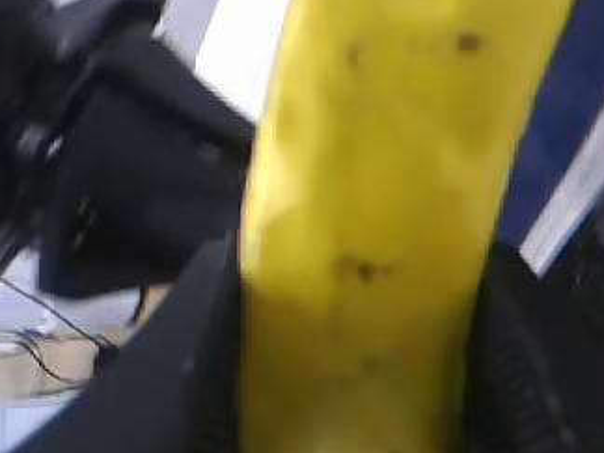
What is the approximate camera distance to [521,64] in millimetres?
89

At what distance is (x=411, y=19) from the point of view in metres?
0.086

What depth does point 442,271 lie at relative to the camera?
0.315 ft

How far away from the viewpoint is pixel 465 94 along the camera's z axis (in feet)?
0.292

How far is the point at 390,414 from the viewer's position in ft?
0.329

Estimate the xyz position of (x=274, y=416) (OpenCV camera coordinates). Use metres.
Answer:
(-0.003, 0.020, 0.102)

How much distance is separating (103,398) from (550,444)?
0.039 metres

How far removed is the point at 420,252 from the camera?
0.095m

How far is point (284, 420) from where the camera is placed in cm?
10.2

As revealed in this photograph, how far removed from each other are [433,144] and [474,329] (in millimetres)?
24

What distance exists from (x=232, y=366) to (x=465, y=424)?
0.099 ft

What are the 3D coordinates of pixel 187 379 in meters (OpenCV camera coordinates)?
(-0.010, 0.014, 0.086)

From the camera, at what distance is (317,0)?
8.7 centimetres

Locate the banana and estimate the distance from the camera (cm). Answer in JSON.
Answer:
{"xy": [414, 105], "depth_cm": 8.9}
